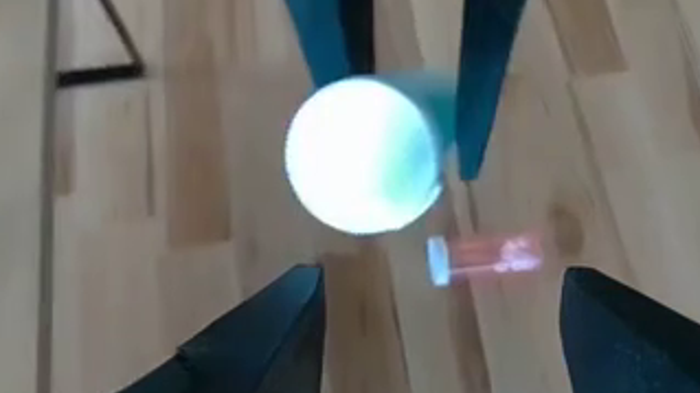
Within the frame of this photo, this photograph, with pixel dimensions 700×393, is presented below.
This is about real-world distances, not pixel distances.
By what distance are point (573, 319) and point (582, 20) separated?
1.343 feet

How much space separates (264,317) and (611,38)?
0.434 meters

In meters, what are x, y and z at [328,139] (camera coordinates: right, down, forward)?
(-0.004, -0.011, 0.133)

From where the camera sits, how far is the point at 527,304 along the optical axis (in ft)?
1.332

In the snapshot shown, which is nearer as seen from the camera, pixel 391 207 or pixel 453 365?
pixel 391 207

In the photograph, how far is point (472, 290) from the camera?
1.343ft

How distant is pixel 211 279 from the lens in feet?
1.363

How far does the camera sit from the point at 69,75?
461mm

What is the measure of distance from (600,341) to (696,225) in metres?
0.374

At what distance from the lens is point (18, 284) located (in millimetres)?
267

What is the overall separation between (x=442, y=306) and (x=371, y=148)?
0.289 metres

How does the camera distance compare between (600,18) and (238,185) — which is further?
(600,18)

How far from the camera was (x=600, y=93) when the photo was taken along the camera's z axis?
17.62 inches

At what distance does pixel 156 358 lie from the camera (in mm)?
402

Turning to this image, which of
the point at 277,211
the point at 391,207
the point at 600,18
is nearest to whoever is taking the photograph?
the point at 391,207

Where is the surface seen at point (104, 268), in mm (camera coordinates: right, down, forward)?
(-141, 42, 419)

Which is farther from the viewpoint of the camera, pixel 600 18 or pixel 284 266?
pixel 600 18

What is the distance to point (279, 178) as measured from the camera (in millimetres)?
435

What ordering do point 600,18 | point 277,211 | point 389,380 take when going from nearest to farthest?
point 389,380, point 277,211, point 600,18

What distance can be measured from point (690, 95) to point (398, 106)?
382 mm

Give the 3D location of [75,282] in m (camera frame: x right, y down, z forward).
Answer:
(-0.156, 0.049, 0.417)

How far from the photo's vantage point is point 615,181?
1.406ft

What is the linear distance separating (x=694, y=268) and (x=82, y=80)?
39.5 centimetres
